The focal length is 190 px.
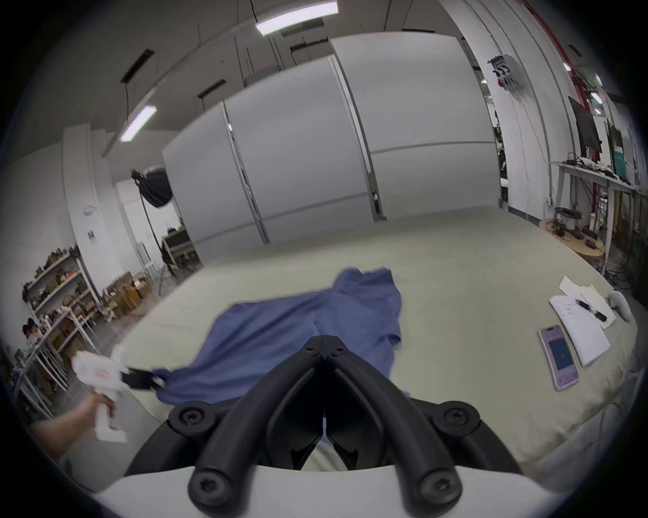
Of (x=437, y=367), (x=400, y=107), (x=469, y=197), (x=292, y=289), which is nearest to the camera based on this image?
(x=437, y=367)

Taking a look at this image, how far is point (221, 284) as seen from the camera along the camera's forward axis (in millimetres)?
850

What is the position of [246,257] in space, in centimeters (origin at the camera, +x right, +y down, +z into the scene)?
(-48.2, -1.4, 113.3)

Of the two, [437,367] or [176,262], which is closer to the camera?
[437,367]

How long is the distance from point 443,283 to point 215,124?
199.9 cm

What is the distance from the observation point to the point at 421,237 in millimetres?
744

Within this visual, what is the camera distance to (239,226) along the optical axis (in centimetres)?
168.1

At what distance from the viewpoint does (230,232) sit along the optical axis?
1.727m

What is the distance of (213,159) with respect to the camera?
1418 millimetres

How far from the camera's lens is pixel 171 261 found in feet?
11.856

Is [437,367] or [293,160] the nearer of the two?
[437,367]

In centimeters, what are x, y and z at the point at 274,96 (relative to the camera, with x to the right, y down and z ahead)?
(-39.0, -129.9, 114.1)

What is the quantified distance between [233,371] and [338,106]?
1631 mm

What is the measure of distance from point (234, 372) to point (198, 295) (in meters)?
0.600

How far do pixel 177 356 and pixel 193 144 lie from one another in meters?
1.877

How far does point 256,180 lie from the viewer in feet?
4.843

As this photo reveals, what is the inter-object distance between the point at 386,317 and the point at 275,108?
1.625 m

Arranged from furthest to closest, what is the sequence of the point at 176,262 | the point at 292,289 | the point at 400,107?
the point at 176,262 > the point at 400,107 > the point at 292,289

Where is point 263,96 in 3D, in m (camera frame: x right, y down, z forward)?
(-0.492, -1.332, 1.142)

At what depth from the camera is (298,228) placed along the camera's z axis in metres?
1.614

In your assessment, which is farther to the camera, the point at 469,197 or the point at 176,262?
the point at 176,262

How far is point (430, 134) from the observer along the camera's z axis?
110.5 cm

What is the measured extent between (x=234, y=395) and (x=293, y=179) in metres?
1.456
